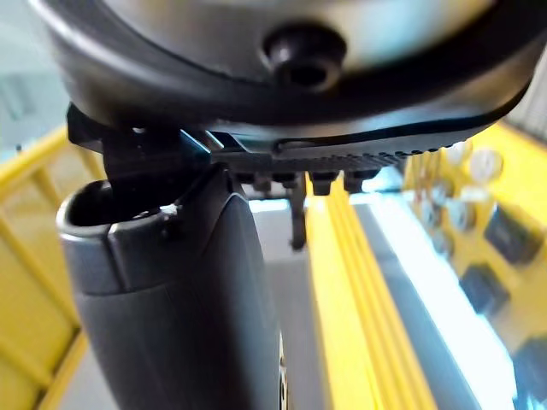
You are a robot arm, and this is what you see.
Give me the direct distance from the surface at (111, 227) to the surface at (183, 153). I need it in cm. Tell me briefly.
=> Around 2 cm.
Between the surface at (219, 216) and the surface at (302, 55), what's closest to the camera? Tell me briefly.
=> the surface at (302, 55)
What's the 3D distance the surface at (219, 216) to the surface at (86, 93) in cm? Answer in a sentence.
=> It comes to 4 cm.
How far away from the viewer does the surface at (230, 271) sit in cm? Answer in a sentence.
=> The surface at (230, 271) sits about 7 cm away.
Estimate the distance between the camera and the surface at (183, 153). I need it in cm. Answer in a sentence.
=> It's 6 cm away.
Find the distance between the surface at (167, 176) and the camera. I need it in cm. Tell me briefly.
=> About 6 cm.
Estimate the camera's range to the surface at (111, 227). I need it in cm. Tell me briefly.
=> Looks like 5 cm.
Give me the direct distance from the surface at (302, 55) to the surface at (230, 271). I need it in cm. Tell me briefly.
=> roughly 5 cm
